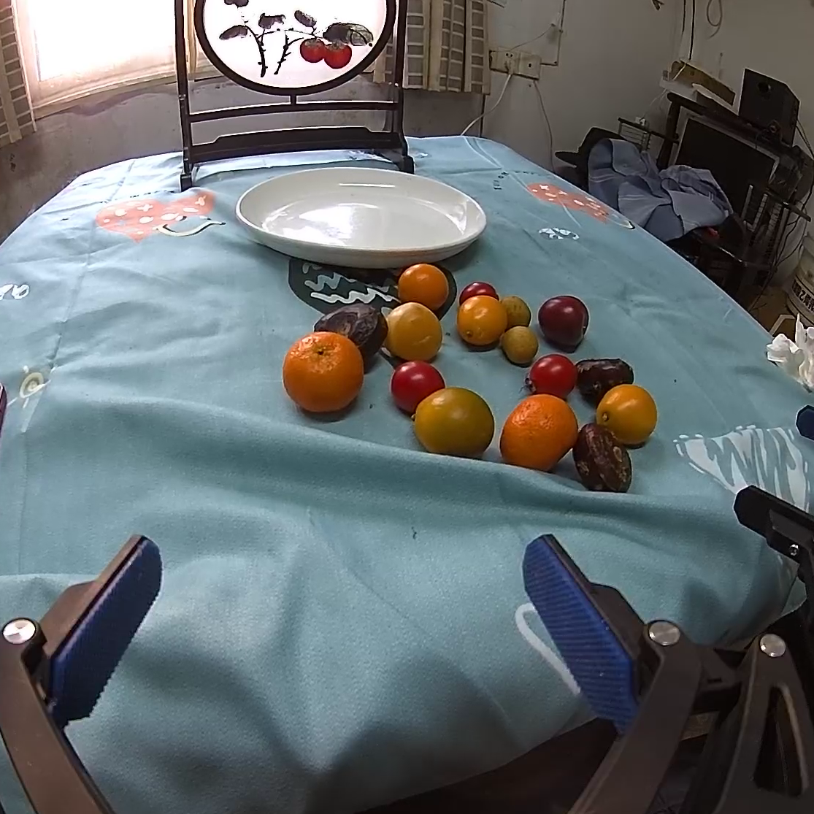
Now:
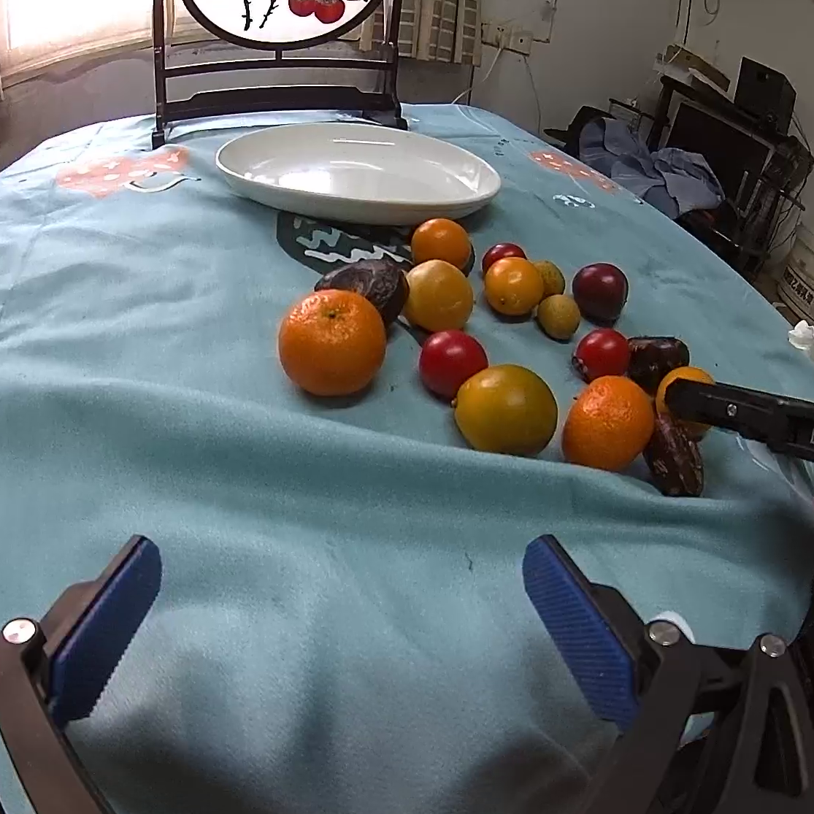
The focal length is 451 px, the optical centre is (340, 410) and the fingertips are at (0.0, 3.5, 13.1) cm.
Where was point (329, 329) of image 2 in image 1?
[318, 362]
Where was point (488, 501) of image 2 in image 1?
[432, 490]
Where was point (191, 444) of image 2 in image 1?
[216, 445]
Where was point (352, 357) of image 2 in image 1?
[335, 383]
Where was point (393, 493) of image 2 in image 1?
[360, 481]
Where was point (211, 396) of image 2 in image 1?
[232, 411]
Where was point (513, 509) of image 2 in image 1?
[451, 496]
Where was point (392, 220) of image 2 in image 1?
[386, 264]
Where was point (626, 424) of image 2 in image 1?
[545, 432]
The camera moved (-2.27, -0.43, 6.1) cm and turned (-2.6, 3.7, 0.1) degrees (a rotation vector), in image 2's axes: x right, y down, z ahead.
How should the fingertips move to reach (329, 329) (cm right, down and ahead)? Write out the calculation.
Same point in image 1: (318, 362)
Lens distortion: small
Without the rotation = (318, 362) rotated by (2.6, -3.7, -0.1) degrees = (288, 341)
Parallax in x = 288 - 329 = -41 px
Pixels from centre = 288 - 340 = -52 px
Depth = (focal length * move right - pixels from centre * move ahead) / parallax = (451 * (-2.27) - (-52) * 6.1) / (-41) = (-1023.77 - (-317.2)) / (-41) = -706.57 / (-41) = 17.2 cm
Right of the camera = (x - centre x) * depth / focal length = (329 - 340) * 17.2 / 451 = -0.4 cm
Down from the camera = (y - centre y) * depth / focal length = (329 - 410) * 17.2 / 451 = -3.1 cm
From the fingertips = (right, down, depth) - fingertips = (-0.4, -3.1, 17.2) - (0.0, 3.5, 13.1) = (-0.4, -6.6, 4.1) cm
If I closed now, would that point be between the fingertips? no
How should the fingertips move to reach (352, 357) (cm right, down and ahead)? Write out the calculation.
Same point in image 1: (335, 383)
Lens distortion: small
Without the rotation = (335, 383) rotated by (2.6, -3.7, -0.1) degrees = (306, 362)
Parallax in x = 306 - 352 = -46 px
Pixels from centre = 306 - 340 = -34 px
Depth = (focal length * move right - pixels from centre * move ahead) / parallax = (451 * (-2.27) - (-34) * 6.1) / (-46) = (-1023.77 - (-207.4)) / (-46) = -816.37 / (-46) = 17.7 cm
Right of the camera = (x - centre x) * depth / focal length = (352 - 340) * 17.7 / 451 = 0.5 cm
Down from the camera = (y - centre y) * depth / focal length = (357 - 410) * 17.7 / 451 = -2.1 cm
From the fingertips = (right, down, depth) - fingertips = (0.5, -2.1, 17.7) - (0.0, 3.5, 13.1) = (0.5, -5.6, 4.6) cm
If I closed now, would that point be between the fingertips? no
